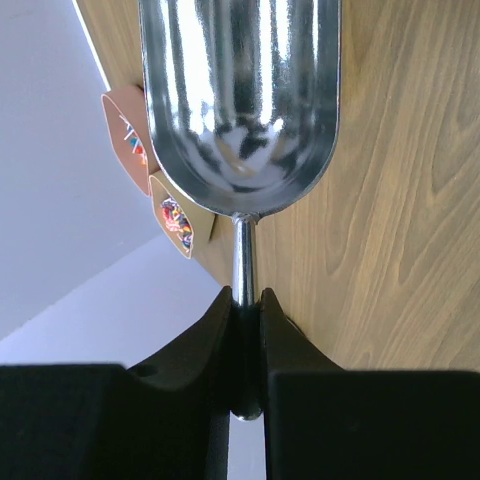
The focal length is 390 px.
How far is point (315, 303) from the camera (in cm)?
46.2
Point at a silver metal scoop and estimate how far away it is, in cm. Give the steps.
Location: (241, 74)
Opposite edges: (159, 158), (329, 158)
Span in pixels = 329 − 159 = 170 px
Physical span ≈ 5.2 cm
Distance from the camera = focal length × physical span / span in pixels = 390 × 5.2 / 170 = 11.9 cm
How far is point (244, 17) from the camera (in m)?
0.105
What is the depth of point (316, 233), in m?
0.362
